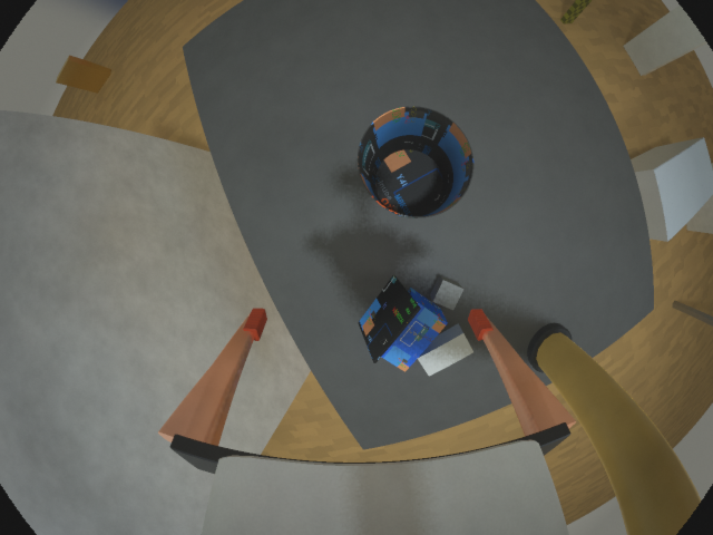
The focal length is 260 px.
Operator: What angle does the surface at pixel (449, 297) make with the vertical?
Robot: About 90 degrees.
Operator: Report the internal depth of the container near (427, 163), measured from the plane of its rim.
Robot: About 14.1 centimetres.
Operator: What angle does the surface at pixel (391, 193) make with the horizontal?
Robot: About 0 degrees.
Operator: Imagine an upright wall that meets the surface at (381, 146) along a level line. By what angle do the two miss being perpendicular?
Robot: About 89 degrees.
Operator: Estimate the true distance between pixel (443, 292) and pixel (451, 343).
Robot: About 7.8 centimetres.
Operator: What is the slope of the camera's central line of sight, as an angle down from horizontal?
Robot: About 76 degrees.
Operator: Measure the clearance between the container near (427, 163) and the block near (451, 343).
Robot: About 17.4 centimetres.
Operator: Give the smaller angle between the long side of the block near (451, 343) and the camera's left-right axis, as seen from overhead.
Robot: About 34 degrees.
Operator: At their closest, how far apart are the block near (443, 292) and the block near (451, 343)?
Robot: About 3.8 centimetres.
